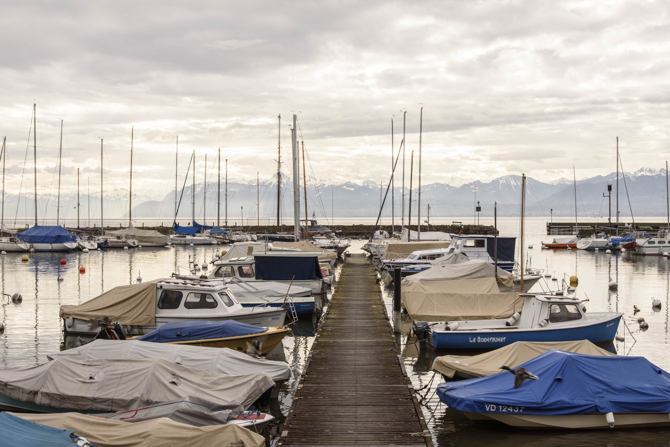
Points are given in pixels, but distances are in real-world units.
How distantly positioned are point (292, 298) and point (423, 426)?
1417 centimetres

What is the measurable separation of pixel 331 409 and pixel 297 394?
1303mm

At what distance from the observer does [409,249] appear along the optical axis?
44.3m

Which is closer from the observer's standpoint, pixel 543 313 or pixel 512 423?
pixel 512 423

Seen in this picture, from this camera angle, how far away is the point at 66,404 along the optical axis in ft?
39.3

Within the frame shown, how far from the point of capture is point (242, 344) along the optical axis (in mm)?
16766

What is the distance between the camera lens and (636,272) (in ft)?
165

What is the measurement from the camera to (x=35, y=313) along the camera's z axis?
94.2 feet

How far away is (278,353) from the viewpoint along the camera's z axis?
811 inches

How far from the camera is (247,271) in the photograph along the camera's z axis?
95.7 feet

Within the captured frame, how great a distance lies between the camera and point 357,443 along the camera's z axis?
1095cm

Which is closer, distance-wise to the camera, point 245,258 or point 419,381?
point 419,381

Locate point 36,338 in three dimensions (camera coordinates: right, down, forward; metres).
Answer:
(-13.32, 5.11, 23.12)

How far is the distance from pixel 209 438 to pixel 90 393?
4231 mm

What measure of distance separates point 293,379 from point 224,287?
5164 millimetres

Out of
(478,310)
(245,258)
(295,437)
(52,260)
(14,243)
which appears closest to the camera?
(295,437)

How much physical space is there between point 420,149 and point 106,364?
4981 centimetres

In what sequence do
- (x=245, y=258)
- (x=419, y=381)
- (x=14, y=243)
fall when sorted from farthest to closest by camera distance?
(x=14, y=243)
(x=245, y=258)
(x=419, y=381)

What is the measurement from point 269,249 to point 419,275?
33.5 ft

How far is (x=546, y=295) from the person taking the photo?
19547mm

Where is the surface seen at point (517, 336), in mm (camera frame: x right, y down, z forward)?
(6489, 4019, 18422)

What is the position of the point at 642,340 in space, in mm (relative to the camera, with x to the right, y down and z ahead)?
(13826, 5254, 23312)

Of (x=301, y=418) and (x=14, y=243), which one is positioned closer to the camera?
(x=301, y=418)
